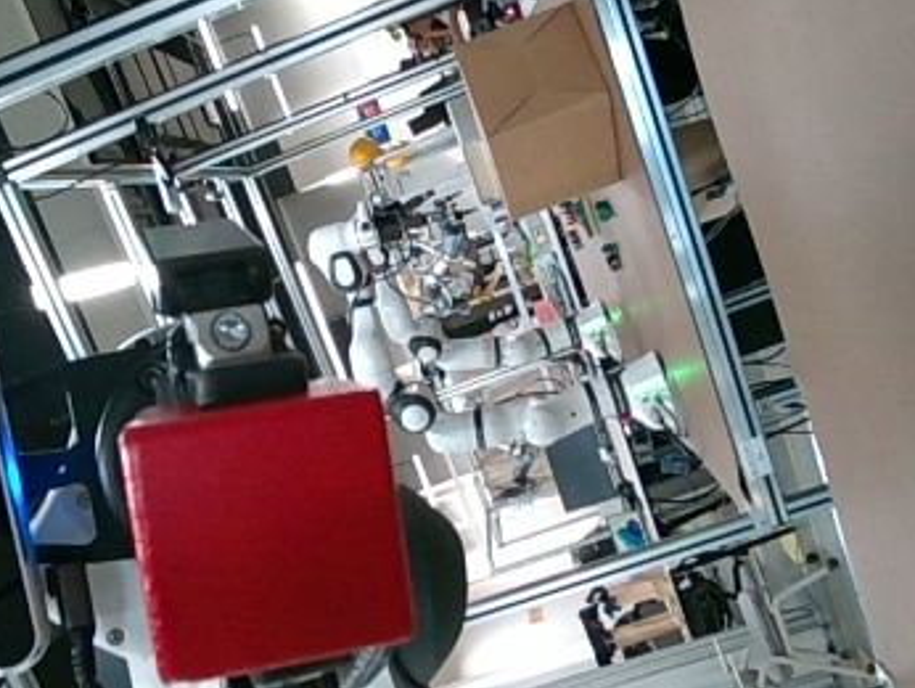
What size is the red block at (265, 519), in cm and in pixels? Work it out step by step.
Actual size: about 5.6 cm
Edge pixels: (247, 405), (289, 666)
Size in the image = sqrt((289 - 247)^2 + (666 - 405)^2) = 264 px
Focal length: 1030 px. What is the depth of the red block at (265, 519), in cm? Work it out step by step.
Depth = focal length * actual size / size in the image = 1030 * 5.6 / 264 = 21.8 cm
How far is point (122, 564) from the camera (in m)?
0.33
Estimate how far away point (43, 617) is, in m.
0.31
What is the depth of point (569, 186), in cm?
219.3
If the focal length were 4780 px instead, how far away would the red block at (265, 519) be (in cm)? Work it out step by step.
Depth = focal length * actual size / size in the image = 4780 * 5.6 / 264 = 101.4 cm
